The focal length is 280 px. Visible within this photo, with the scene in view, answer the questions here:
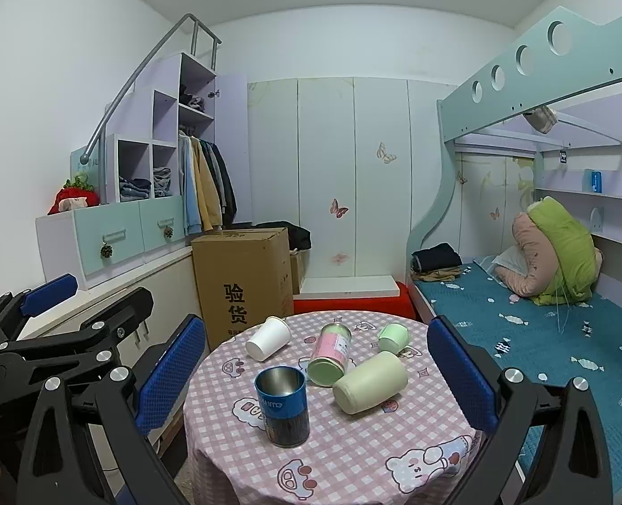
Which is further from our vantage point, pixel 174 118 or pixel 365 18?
pixel 365 18

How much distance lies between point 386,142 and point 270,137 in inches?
32.05

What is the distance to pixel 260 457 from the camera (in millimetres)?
300

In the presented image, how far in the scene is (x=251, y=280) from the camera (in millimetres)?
1294

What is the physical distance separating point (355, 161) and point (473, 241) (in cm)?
107.1

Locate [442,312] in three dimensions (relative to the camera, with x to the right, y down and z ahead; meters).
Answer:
(0.651, 0.303, 1.240)

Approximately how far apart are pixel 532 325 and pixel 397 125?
1511 millimetres

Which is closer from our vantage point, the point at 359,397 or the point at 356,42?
the point at 359,397

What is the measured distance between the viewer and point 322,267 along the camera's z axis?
199.0 centimetres

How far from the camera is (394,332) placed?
52.8cm

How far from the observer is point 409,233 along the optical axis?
1.875 metres

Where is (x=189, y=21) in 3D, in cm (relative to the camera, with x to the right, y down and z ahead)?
(-105.9, -196.4, 155.7)

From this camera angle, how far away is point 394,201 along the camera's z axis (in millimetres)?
1833

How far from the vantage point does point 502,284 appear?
1449mm

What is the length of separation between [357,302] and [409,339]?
3.429 ft

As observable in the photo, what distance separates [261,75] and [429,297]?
6.215 ft

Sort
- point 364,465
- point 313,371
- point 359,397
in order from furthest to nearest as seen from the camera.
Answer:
point 313,371
point 359,397
point 364,465

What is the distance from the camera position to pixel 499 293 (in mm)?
1335

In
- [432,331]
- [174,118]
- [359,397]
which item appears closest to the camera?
[432,331]

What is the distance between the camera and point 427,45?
153.6cm

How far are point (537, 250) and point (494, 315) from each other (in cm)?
47.5

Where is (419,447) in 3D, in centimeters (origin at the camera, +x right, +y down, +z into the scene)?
(14.9, 27.4, 29.2)

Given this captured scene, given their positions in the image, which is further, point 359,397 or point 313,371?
point 313,371
